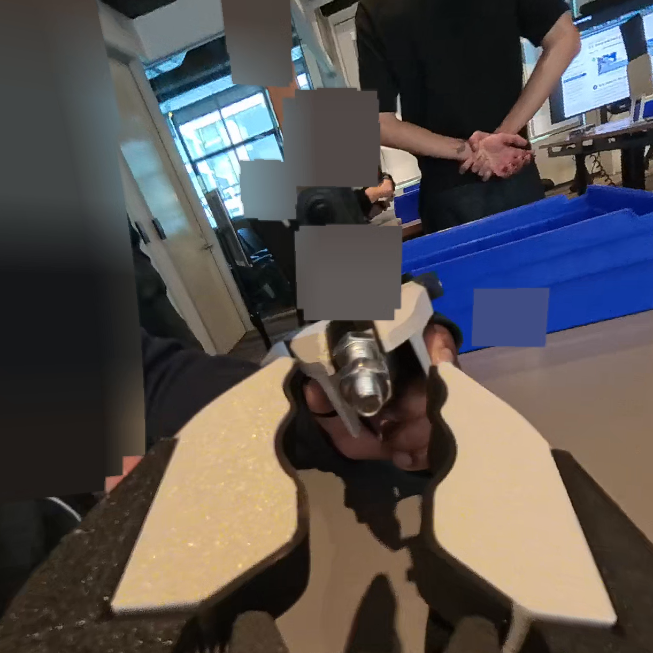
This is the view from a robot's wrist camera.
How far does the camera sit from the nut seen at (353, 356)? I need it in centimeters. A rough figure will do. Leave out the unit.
15

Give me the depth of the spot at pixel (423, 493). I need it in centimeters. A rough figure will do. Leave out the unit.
27

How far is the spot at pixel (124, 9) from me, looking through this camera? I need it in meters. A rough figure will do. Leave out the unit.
3.95

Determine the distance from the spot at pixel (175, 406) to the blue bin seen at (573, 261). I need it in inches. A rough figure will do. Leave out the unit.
15

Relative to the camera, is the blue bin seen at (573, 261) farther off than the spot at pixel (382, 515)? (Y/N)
Y

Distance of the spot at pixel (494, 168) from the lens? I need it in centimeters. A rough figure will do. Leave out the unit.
119

